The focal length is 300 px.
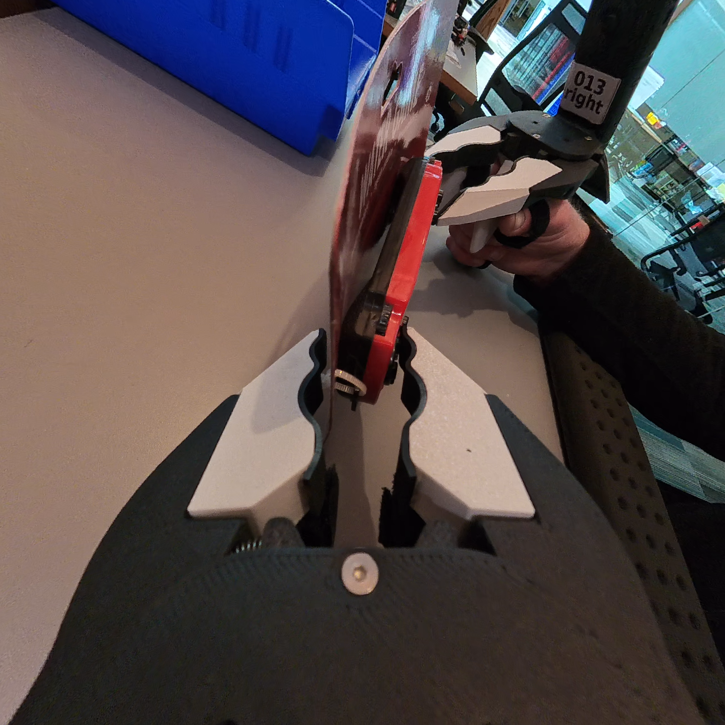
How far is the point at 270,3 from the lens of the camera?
0.678 ft

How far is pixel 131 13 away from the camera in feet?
0.74

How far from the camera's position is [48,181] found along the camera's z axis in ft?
0.55

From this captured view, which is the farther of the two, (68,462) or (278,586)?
(68,462)

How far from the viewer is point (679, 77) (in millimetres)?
2838

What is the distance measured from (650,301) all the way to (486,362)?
175 mm

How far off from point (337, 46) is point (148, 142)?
0.492ft

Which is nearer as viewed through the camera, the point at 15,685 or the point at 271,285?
the point at 15,685

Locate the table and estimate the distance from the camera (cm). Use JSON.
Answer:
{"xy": [137, 255], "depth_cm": 17.2}

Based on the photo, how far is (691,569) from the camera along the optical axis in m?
0.27

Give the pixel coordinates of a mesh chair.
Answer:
(608,471)

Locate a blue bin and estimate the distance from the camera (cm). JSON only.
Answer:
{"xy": [235, 59], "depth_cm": 23.7}

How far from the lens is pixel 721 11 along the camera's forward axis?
250.8cm

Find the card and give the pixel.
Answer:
(376, 176)

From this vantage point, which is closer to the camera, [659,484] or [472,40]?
[659,484]

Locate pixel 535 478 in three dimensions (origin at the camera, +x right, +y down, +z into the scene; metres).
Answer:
(0.039, 0.026, 0.068)

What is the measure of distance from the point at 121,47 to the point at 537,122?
33.9 centimetres

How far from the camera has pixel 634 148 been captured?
3662mm

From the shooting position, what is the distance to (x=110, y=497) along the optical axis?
0.12m

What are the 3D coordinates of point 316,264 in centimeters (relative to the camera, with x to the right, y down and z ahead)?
(-3.5, -7.5, 23.3)

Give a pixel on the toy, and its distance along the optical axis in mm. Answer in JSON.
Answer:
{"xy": [408, 255], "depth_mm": 125}

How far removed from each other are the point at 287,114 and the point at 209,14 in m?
0.07
